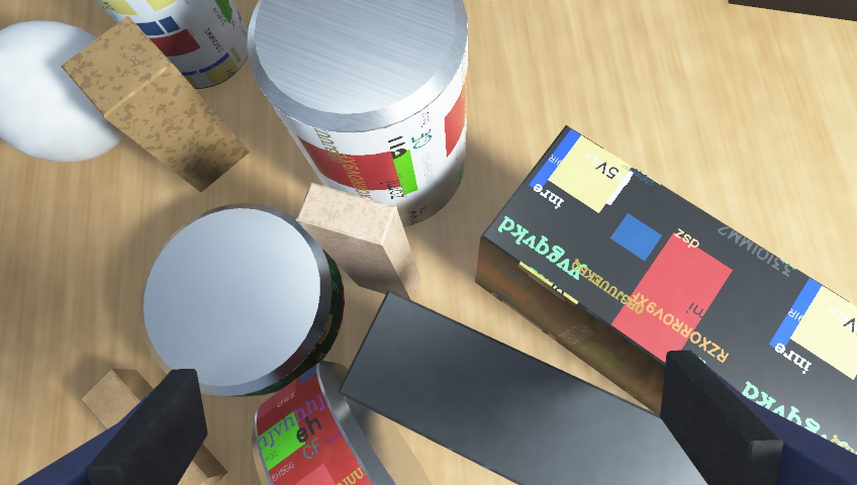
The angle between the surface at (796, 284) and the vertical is 90°.
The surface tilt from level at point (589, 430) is 0°.
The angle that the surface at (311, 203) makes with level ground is 0°.
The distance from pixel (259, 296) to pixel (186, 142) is 3.2 in.
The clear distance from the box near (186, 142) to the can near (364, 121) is 1.6 in.
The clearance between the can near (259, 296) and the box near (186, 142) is 1.1 in.
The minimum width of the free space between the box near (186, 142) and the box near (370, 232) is 3.5 in.
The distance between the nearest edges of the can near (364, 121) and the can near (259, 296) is 0.8 in.
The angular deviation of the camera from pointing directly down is 16°.
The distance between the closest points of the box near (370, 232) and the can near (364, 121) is 0.7 in.
